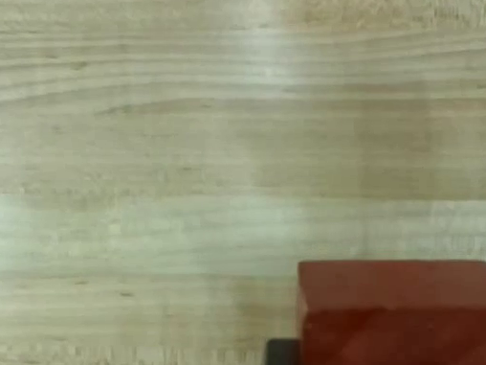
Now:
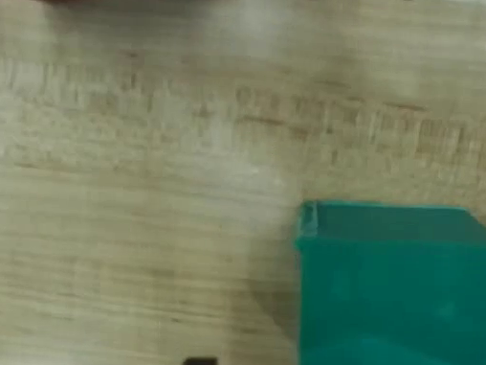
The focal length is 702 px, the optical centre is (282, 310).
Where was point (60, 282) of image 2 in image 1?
out of view
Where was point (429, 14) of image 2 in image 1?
out of view
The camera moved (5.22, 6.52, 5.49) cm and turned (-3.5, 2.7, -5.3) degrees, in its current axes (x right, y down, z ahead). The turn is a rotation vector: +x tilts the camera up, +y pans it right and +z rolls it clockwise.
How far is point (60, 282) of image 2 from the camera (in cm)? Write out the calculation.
Match in image 1: out of view, so can't triangulate
Estimated depth ~ 20.5 cm
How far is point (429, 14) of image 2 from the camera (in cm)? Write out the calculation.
Match in image 1: out of view, so can't triangulate
Estimated depth ~ 17.9 cm
